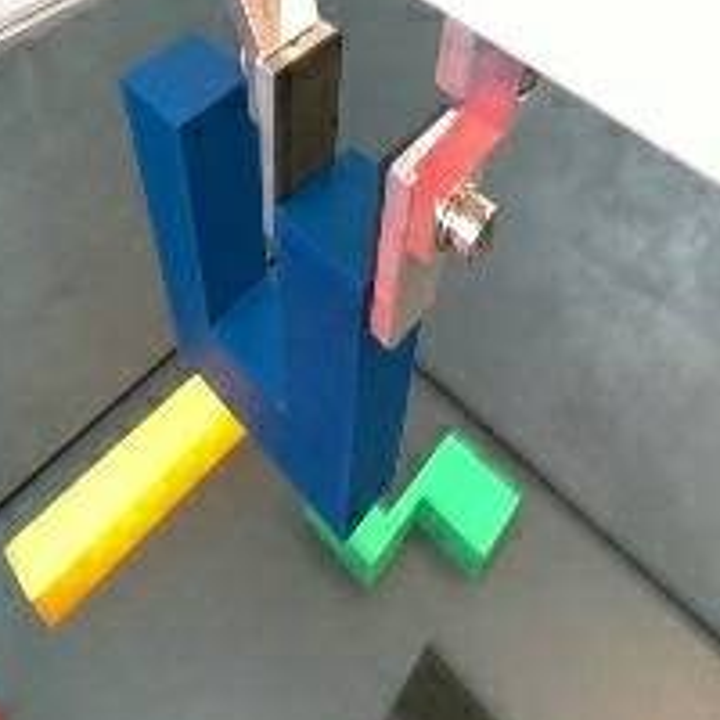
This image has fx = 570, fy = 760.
[request] Say the depth of pixel 390,624.
[reply] ~14.8 inches
[request] What depth does the camera see pixel 214,466 at?
[reply] ~16.6 inches
[request] Please tell me whether pixel 415,696 or pixel 279,412 is farther from the camera.
[reply] Pixel 415,696
